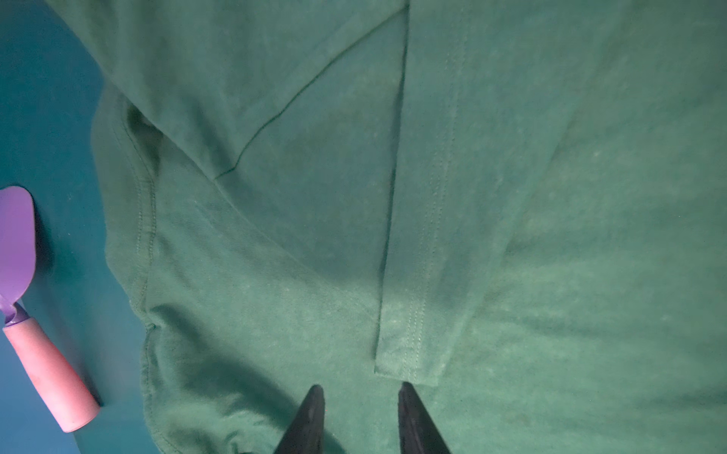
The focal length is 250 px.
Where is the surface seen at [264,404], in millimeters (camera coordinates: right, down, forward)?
(-69, 110, 184)

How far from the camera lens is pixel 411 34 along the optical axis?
0.363 ft

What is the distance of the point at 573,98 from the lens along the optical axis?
0.339 feet

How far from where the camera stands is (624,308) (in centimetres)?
11.6

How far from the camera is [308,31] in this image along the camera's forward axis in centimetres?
12.3

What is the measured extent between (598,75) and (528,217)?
56mm

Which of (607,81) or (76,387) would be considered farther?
(76,387)

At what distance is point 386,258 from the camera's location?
0.458ft

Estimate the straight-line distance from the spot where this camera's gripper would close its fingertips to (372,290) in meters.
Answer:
0.058

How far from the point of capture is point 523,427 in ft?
0.462

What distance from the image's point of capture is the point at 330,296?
154 mm

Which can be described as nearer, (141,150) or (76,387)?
(141,150)

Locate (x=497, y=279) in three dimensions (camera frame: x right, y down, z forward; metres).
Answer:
(0.069, 0.018, 0.126)

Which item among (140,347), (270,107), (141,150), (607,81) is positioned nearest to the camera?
(607,81)

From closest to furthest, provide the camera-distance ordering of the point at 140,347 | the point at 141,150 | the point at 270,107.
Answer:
1. the point at 270,107
2. the point at 141,150
3. the point at 140,347

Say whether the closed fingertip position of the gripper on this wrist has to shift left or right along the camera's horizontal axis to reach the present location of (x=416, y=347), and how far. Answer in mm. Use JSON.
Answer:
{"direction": "right", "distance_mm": 33}

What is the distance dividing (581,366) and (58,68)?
351 millimetres

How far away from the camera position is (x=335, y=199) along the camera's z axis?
13.9 centimetres

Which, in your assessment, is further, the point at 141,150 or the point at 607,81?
the point at 141,150

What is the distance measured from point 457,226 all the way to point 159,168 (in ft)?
0.607

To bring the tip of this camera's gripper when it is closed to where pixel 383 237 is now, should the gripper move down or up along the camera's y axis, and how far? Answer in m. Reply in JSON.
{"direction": "up", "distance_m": 0.052}

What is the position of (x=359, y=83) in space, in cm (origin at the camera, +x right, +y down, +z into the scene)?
(0.0, -7.1, 12.2)

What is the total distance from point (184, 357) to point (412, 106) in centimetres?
21.6

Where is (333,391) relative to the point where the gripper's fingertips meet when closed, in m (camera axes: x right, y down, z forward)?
(-0.017, 0.043, 0.076)

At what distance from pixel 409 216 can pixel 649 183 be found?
9.7cm

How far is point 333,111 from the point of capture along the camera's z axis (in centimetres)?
12.9

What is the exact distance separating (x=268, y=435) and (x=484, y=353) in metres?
0.158
